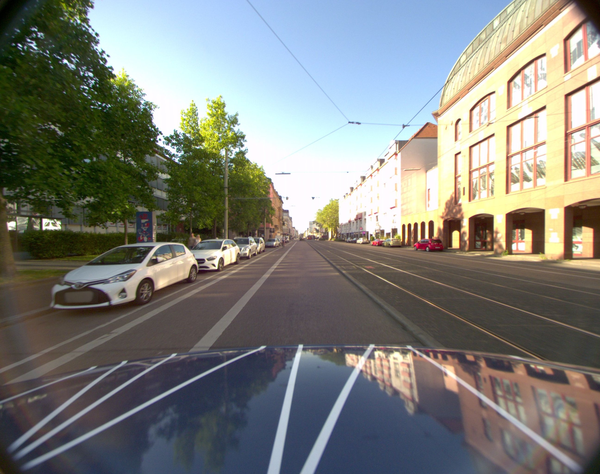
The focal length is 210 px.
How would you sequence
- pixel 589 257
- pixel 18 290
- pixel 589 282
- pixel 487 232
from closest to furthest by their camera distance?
pixel 18 290
pixel 589 282
pixel 589 257
pixel 487 232

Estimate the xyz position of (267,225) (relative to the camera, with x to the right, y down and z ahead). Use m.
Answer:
(-8.77, -3.53, 54.55)

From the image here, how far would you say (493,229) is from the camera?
21.4 metres

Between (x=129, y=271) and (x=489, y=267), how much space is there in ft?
69.3

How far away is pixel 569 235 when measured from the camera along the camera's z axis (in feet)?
43.5

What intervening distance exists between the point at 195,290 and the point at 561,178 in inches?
854

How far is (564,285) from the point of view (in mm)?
9359

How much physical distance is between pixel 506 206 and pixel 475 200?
361 centimetres

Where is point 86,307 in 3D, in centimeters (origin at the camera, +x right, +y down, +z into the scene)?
(-437, 138, 429)

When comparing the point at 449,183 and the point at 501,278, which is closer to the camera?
the point at 501,278

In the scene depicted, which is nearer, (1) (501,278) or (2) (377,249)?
(1) (501,278)

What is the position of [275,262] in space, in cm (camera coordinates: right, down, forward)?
(-169, 155, 1398)

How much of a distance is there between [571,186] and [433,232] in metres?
14.3

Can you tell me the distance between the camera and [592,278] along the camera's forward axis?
35.8ft

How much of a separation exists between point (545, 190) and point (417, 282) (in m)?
13.3

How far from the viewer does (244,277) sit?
9.14 metres

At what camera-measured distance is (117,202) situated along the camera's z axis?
7911 mm

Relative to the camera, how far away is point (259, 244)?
20.4m

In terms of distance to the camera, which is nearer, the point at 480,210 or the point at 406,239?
the point at 480,210

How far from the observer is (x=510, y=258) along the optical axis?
16.9 metres

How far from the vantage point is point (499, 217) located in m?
17.5

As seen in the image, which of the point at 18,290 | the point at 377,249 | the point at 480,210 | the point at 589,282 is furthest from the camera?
the point at 377,249

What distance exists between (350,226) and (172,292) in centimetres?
6706
